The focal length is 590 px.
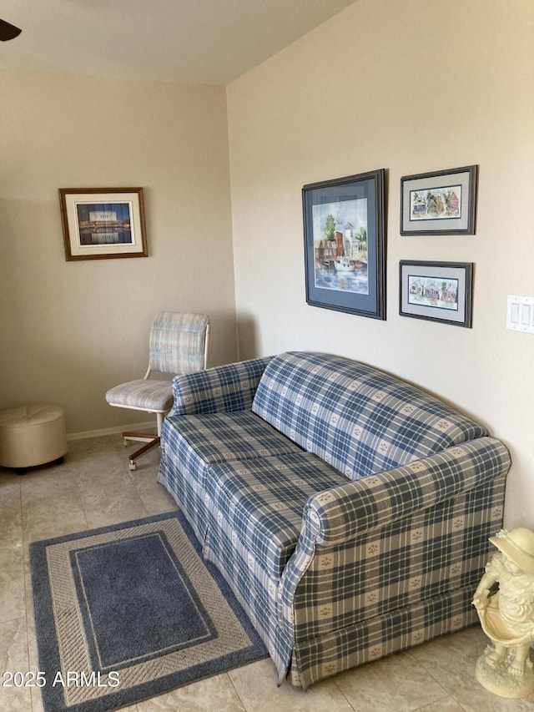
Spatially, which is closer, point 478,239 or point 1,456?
point 478,239

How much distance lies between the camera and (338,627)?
6.59 ft

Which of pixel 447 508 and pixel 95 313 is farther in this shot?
pixel 95 313

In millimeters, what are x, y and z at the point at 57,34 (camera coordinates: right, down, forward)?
(-1112, -1709, 3135)

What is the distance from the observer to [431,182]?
2449mm

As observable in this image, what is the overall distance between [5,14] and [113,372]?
2362 millimetres

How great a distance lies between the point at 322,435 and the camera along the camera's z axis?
283 centimetres

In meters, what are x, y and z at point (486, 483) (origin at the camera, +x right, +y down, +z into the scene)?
(0.81, 0.47, 2.18)

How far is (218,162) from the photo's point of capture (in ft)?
14.5

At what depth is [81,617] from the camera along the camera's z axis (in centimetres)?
238

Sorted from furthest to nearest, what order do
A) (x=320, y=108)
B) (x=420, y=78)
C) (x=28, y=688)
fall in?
(x=320, y=108) → (x=420, y=78) → (x=28, y=688)

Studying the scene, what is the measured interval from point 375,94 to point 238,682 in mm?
2533

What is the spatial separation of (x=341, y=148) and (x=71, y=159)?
1978 millimetres

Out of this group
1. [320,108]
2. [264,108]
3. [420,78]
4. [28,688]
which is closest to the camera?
[28,688]

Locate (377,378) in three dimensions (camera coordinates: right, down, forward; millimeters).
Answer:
(522, 106, 2779)

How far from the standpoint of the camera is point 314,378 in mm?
3068

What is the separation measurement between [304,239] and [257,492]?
1682mm

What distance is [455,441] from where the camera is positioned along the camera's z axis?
222 centimetres

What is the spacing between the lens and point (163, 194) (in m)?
4.30

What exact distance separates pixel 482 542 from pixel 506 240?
114 cm

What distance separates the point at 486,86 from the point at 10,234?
309 centimetres

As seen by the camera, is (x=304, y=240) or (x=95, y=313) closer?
(x=304, y=240)

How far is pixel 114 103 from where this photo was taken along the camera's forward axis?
405 centimetres
